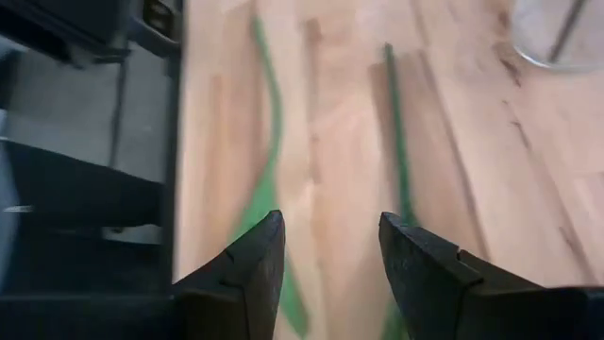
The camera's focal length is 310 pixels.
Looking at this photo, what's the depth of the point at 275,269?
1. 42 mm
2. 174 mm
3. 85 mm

3.

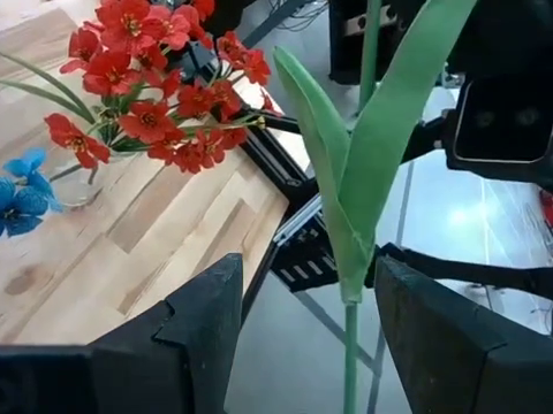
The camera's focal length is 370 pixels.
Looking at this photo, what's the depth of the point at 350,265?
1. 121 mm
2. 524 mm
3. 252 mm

1.

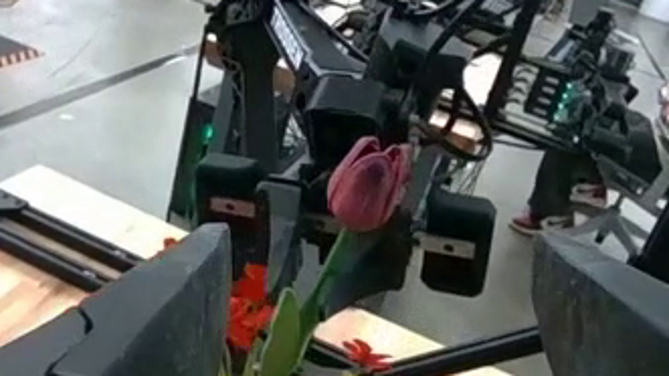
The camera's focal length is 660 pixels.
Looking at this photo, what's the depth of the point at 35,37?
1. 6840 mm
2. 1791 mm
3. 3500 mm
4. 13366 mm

3.

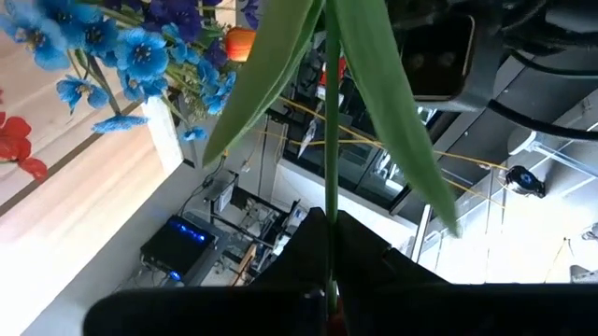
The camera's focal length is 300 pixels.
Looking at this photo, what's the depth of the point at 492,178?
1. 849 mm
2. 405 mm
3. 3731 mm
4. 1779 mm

3.

